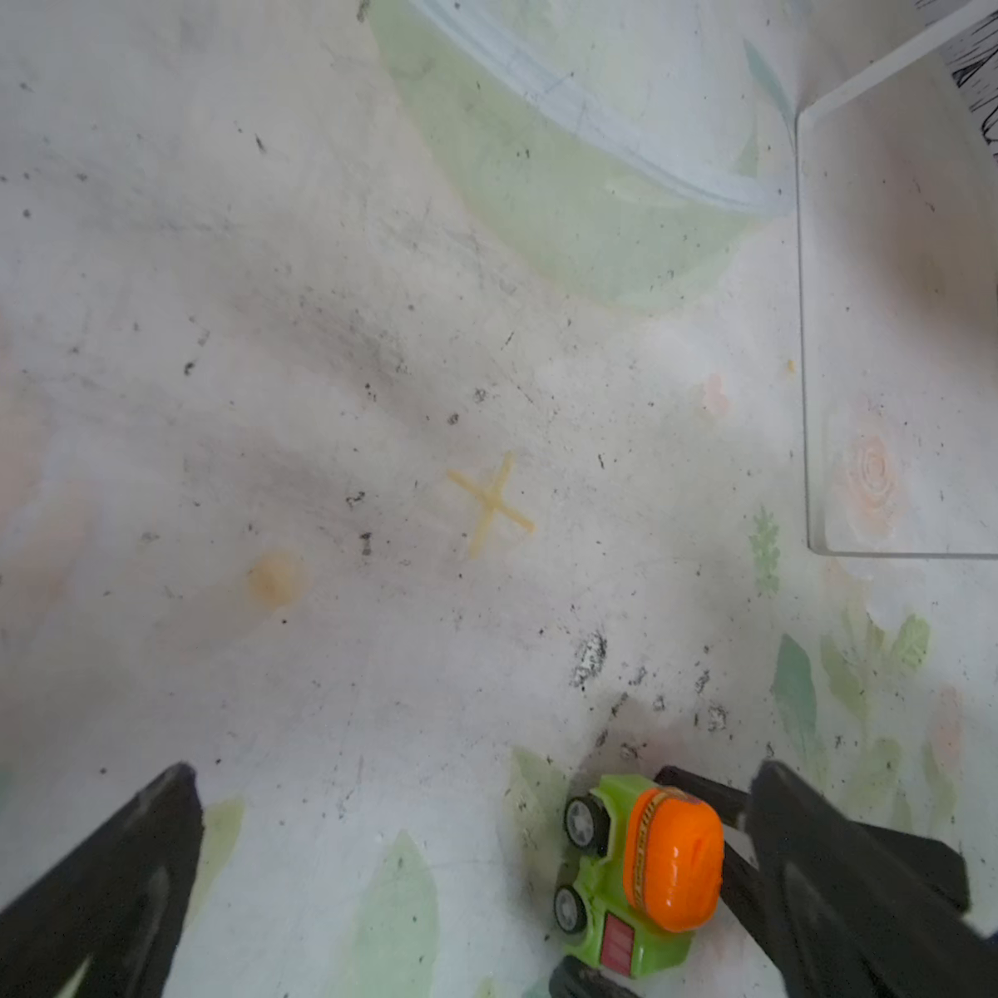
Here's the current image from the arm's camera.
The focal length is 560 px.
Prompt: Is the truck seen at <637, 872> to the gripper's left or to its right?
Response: right

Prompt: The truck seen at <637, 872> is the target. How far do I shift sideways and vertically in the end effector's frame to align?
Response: 4.2 centimetres to the right, then 6.3 centimetres down

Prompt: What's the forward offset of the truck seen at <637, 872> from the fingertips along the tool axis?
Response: 2.6 centimetres

